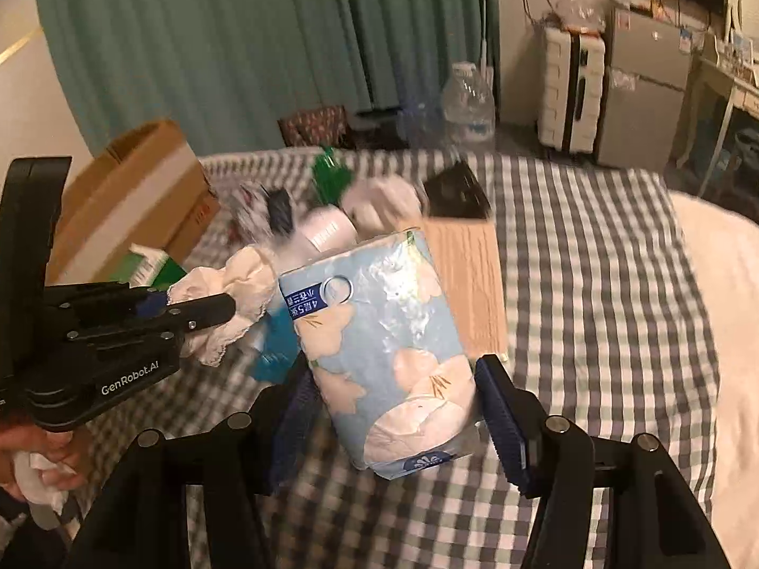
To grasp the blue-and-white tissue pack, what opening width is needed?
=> The blue-and-white tissue pack measures 5 centimetres across.
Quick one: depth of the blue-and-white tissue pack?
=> In camera coordinates, the blue-and-white tissue pack has a depth of 9 centimetres.
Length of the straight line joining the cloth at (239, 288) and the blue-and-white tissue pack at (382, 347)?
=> The 3D distance between the cloth and the blue-and-white tissue pack comes to 13 centimetres.
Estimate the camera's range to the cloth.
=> From where the picture was taken, the cloth is about 18 centimetres away.
